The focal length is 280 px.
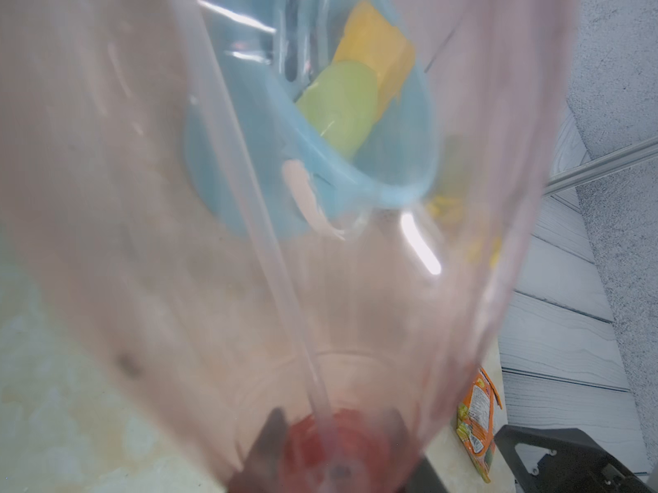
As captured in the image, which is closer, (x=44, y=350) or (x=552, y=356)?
(x=44, y=350)

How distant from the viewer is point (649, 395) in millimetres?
535

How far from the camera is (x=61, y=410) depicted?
0.179 m

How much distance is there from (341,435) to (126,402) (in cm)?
19.4

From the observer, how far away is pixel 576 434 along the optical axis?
0.198 meters

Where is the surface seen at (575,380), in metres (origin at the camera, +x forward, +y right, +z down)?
(0.600, 0.542, 0.276)

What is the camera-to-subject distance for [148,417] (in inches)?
8.38

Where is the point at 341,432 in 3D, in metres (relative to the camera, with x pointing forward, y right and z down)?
(0.106, 0.005, 0.069)

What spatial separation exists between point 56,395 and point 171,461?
93 mm

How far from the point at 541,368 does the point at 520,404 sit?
0.305ft

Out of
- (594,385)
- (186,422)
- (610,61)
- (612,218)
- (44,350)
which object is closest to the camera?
(44,350)

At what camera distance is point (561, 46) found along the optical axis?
509 mm

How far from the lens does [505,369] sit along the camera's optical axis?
0.685m

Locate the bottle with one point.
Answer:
[221, 256]

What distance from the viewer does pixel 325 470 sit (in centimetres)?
7.3

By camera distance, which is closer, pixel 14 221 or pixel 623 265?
pixel 14 221

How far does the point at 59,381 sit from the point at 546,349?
0.848 metres

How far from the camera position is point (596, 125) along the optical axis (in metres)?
0.603
